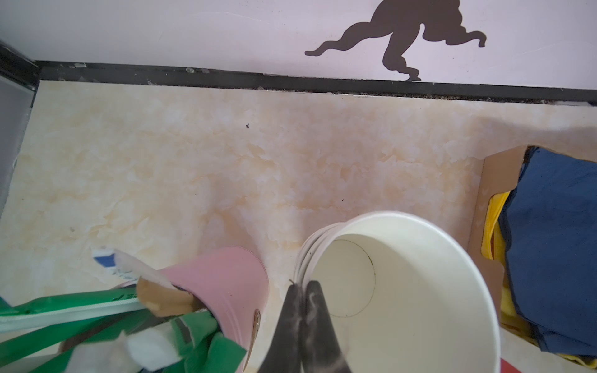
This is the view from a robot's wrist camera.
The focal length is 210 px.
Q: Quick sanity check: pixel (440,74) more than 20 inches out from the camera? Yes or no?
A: No.
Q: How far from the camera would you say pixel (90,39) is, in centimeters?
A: Roughly 30.1 centimeters.
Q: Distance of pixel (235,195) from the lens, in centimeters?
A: Roughly 29.7 centimeters.
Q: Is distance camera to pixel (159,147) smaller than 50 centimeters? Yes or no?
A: Yes.
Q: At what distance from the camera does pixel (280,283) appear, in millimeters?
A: Roughly 277 millimeters.
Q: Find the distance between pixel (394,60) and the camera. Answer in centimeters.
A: Roughly 32.3 centimeters.
